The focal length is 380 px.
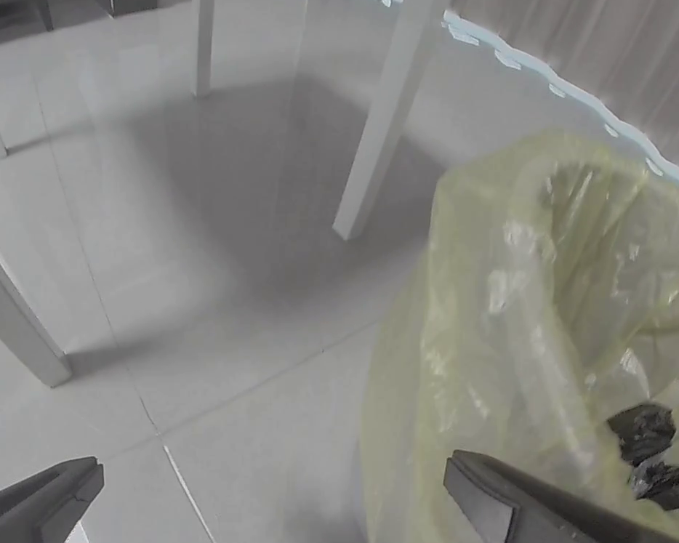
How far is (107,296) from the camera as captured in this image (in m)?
0.311

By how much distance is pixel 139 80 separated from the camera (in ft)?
1.872

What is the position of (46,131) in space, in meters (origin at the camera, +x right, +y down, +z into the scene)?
(-0.426, -0.216, 0.432)

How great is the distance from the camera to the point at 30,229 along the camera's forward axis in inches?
12.92

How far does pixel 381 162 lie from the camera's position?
35.5 centimetres

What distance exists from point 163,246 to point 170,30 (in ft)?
2.351

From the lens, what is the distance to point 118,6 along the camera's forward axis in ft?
2.479

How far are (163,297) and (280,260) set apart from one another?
127 millimetres

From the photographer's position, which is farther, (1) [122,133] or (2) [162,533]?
(1) [122,133]

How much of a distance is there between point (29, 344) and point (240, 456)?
0.585 ft

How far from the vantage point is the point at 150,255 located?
13.84 inches

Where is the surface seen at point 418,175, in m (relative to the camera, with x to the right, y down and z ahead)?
(0.120, -0.142, 0.560)

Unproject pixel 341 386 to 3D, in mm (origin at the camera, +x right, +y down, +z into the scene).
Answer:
(3, 100, 324)

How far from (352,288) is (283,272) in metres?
0.073

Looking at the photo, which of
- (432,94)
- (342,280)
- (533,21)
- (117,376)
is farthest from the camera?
(533,21)

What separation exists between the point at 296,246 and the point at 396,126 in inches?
6.43

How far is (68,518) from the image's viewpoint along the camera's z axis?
0.211 ft

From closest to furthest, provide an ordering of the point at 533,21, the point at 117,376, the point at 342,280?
the point at 117,376 → the point at 342,280 → the point at 533,21

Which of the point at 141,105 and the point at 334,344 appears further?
the point at 141,105

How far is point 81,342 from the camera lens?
27.7cm

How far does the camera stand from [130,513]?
21.3 cm

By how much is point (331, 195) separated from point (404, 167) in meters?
0.151

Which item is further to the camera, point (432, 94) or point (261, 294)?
point (432, 94)
